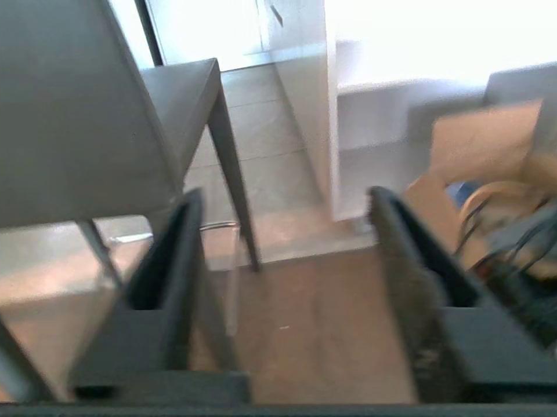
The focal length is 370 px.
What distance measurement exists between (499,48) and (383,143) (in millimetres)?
448

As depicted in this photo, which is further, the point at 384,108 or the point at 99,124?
the point at 384,108

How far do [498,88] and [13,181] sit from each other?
121.5cm

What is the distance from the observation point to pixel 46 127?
1.056ft

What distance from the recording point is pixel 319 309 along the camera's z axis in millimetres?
884

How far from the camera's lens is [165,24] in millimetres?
2149

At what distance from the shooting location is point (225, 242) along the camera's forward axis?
109.3 centimetres

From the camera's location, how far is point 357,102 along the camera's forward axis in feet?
3.789

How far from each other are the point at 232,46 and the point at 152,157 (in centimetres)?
213.8

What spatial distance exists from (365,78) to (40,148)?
661mm

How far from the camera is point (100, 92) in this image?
306 mm

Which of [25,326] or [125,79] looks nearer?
[125,79]

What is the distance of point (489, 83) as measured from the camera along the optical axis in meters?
1.142

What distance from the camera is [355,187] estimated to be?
42.28 inches

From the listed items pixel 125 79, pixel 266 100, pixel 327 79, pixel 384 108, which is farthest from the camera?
pixel 266 100

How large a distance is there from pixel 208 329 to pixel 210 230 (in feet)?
2.178

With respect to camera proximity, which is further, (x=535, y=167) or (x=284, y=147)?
(x=284, y=147)

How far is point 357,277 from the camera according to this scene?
0.941 metres

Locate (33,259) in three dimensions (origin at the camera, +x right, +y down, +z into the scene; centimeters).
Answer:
(-77.4, 16.0, 114.5)

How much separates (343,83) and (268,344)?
594 mm

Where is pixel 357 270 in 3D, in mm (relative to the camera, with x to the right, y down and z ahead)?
(198, 157, 961)

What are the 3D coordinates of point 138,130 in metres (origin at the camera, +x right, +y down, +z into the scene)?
(-0.125, -0.070, 0.330)

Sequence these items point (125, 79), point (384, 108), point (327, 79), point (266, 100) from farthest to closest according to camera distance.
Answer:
1. point (266, 100)
2. point (384, 108)
3. point (327, 79)
4. point (125, 79)
